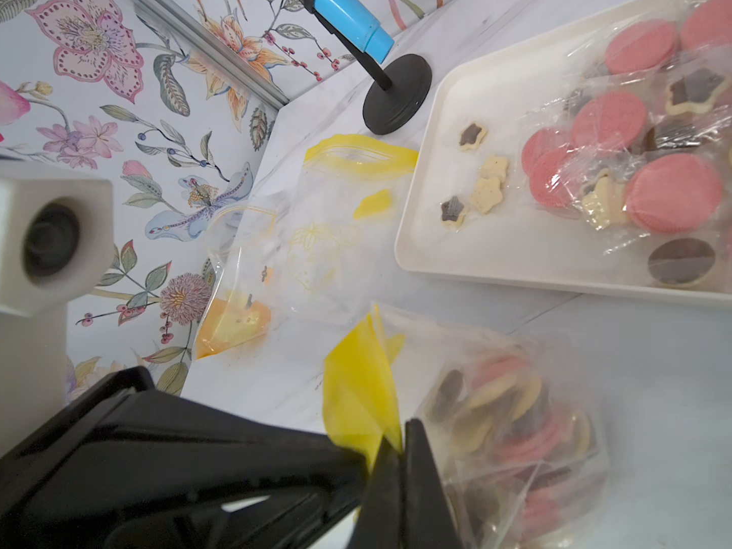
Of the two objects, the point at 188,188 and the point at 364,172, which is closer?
the point at 364,172

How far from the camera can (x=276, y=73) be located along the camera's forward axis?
0.719 m

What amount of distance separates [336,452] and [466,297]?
0.696ft

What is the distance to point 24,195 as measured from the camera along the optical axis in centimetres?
7.9

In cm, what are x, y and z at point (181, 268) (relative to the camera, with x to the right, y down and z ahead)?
(-34.7, -1.2, 68.3)

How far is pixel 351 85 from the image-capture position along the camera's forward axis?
0.565 m

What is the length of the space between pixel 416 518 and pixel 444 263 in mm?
259

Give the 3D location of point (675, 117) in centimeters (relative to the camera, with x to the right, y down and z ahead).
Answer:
(18.8, -8.9, 18.5)

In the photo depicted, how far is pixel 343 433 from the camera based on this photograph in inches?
4.30

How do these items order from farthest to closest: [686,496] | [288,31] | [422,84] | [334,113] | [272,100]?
[272,100] → [288,31] → [334,113] → [422,84] → [686,496]

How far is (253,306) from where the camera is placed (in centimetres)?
52.4

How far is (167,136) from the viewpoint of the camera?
664mm

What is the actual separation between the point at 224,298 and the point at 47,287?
465 mm

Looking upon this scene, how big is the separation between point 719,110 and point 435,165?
225mm

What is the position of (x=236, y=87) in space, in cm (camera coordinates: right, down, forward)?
(-27.6, -37.7, 74.3)

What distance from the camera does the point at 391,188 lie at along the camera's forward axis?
0.400m

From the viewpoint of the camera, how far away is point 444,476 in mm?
148

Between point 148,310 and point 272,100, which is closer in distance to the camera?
point 148,310

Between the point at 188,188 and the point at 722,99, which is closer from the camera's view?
the point at 722,99

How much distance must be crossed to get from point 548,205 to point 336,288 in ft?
0.831

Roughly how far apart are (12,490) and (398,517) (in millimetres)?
91

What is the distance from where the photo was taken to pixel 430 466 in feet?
0.257

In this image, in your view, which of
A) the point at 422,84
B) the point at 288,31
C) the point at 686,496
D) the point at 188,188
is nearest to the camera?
the point at 686,496
